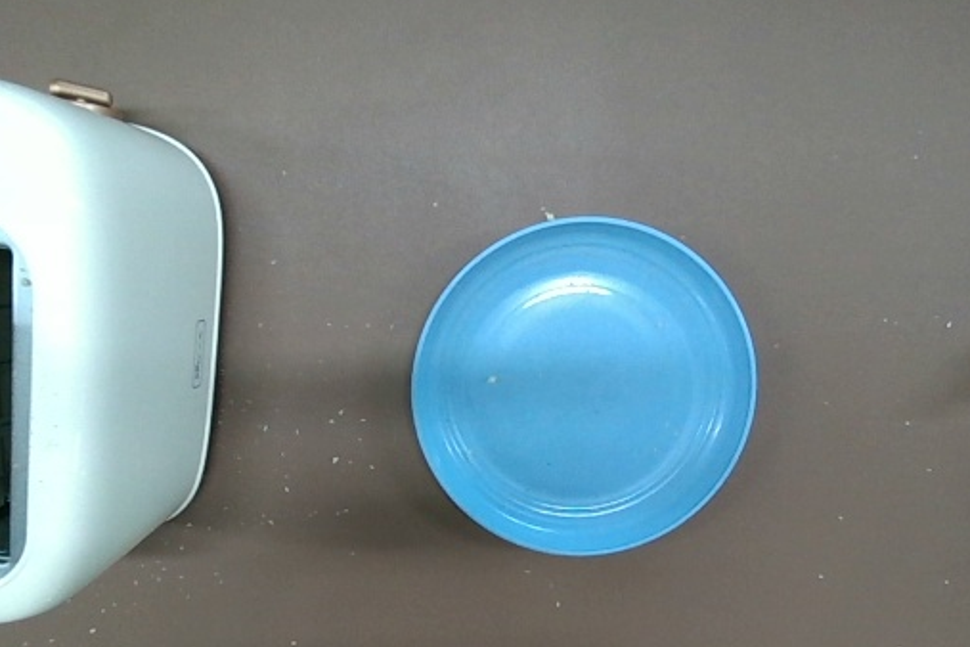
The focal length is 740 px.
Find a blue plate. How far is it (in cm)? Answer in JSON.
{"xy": [584, 364], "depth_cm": 44.2}
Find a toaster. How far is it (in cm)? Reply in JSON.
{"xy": [48, 228], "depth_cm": 27.5}
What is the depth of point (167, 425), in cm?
37.2
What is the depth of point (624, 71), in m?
0.42
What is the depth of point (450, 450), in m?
0.44
